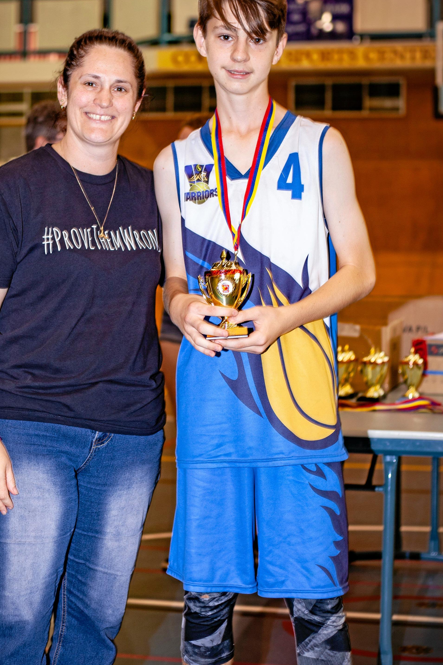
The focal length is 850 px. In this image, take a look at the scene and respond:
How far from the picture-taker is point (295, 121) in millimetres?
1996

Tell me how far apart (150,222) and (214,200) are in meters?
0.16

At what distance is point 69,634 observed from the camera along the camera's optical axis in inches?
78.9

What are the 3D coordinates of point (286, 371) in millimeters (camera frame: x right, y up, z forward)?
(147, -89, 1914)

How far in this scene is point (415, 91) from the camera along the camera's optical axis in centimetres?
1341

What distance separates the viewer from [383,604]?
2801mm

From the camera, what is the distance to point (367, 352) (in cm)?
377

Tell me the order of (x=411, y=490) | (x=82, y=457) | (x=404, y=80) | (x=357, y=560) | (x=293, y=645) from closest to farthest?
(x=82, y=457), (x=293, y=645), (x=357, y=560), (x=411, y=490), (x=404, y=80)

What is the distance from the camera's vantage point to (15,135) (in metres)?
15.2

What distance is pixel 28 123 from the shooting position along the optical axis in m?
3.12

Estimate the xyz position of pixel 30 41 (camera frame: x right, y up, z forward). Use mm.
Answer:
(-3144, 4790, 13998)

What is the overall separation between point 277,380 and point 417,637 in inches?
71.9

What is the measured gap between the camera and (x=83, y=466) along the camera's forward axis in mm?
1911

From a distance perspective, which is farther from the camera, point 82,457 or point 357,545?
point 357,545

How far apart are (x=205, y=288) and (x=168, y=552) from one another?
9.02ft

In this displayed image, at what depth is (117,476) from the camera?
193cm

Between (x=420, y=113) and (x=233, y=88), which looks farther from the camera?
(x=420, y=113)

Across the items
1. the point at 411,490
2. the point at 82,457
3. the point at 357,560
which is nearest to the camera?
the point at 82,457

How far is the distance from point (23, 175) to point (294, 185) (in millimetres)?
602

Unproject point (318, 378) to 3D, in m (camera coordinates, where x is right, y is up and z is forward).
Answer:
(0.22, -0.10, 1.93)

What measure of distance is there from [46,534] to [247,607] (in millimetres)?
1933

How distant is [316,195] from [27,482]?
0.91 m

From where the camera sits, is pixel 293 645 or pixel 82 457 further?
pixel 293 645
